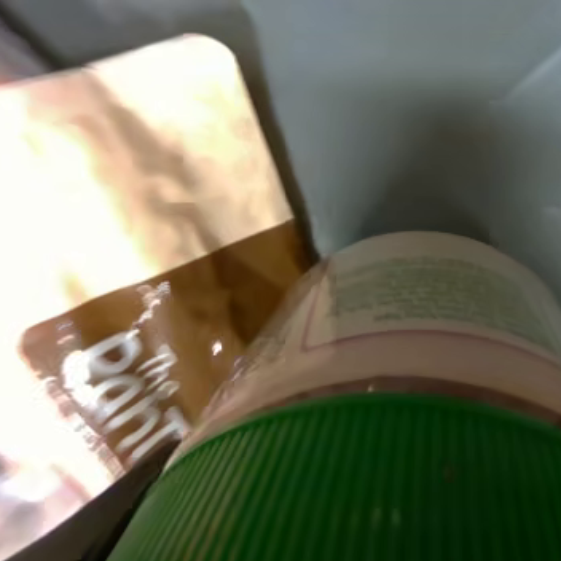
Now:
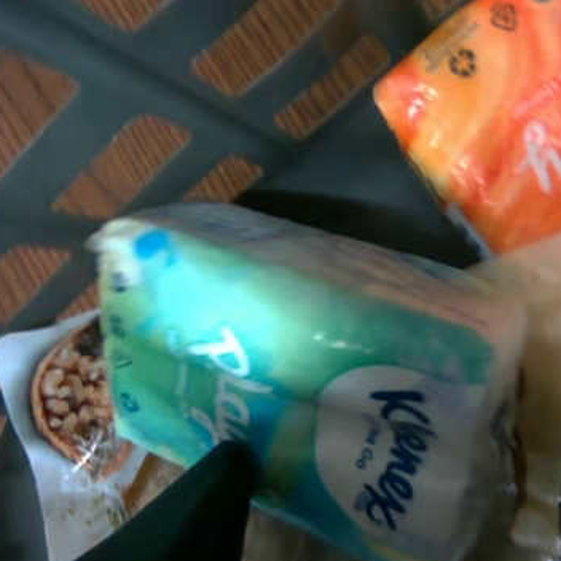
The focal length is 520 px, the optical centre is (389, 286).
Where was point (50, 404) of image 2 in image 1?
out of view
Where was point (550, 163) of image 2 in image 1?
out of view
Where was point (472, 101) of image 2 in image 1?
out of view
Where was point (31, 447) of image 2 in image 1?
out of view
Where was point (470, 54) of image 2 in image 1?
out of view
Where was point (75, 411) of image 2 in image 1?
out of view
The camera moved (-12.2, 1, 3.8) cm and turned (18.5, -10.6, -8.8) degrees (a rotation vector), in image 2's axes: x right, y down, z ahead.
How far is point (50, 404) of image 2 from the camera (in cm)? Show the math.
Match in image 1: out of view, so can't triangulate
Depth by eye: about 12.1 cm
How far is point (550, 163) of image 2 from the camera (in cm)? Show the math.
Match in image 1: out of view, so can't triangulate
Depth by eye: about 9.2 cm
